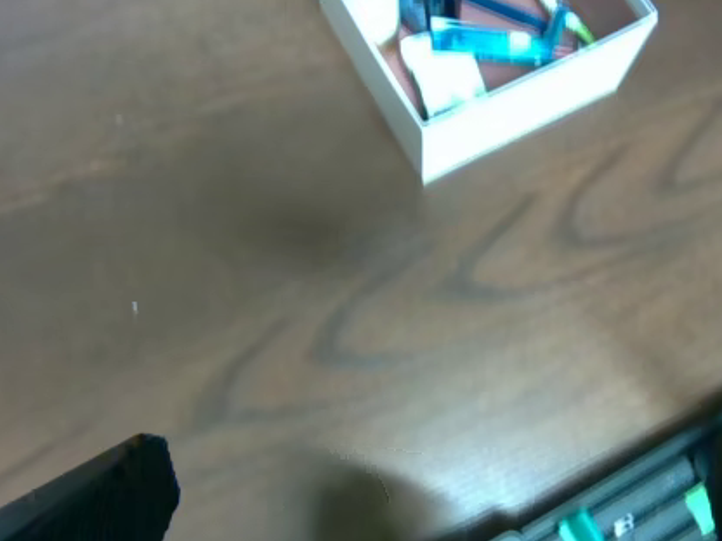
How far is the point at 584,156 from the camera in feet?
1.445

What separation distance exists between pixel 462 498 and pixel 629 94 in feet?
1.149

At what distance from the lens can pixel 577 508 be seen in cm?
35.1

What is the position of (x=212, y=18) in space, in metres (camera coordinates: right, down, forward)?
(-0.129, -0.222, 0.509)

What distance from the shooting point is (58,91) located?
0.505 metres

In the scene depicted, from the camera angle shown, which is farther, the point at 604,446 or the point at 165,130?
the point at 165,130

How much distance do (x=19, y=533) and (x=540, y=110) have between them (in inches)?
16.62

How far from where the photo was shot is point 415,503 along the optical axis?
0.392 metres

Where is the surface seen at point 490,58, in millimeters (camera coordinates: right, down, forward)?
(105, -172, 443)

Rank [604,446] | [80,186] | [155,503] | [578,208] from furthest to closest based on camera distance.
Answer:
1. [80,186]
2. [578,208]
3. [604,446]
4. [155,503]

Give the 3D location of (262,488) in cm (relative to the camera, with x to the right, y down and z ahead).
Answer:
(-6.7, 15.2, 40.6)

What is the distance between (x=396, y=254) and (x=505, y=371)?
0.398 feet

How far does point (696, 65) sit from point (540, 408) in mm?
324

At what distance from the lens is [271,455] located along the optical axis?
411 millimetres

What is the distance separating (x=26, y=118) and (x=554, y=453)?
500mm

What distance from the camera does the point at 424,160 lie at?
405 millimetres

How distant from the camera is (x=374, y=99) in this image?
0.472m

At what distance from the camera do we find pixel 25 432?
435 millimetres

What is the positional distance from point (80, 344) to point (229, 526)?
175mm

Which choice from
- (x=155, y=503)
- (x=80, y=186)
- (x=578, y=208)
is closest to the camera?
(x=155, y=503)

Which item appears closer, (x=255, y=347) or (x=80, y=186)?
(x=255, y=347)

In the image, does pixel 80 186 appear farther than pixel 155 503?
Yes

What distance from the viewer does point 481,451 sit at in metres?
0.395
